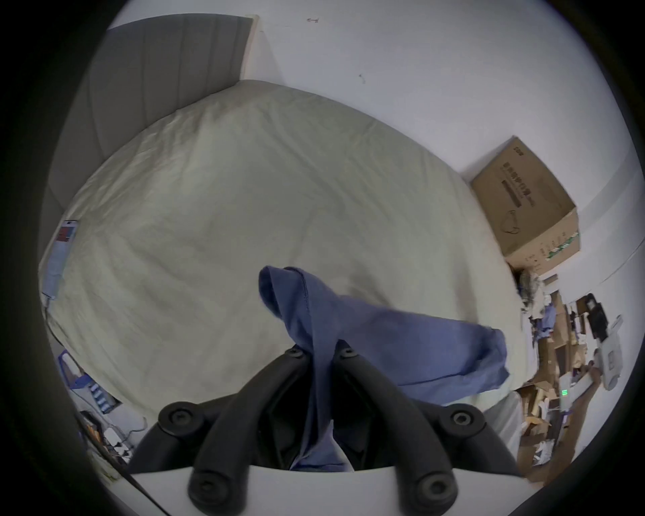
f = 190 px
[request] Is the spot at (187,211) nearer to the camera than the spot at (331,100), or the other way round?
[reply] The spot at (187,211).
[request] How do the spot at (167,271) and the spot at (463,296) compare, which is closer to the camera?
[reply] The spot at (167,271).
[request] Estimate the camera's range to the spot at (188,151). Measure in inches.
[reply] Around 12.2 inches.
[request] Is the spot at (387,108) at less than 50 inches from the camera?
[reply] Yes.
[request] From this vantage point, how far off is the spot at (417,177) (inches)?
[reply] Around 23.2 inches.
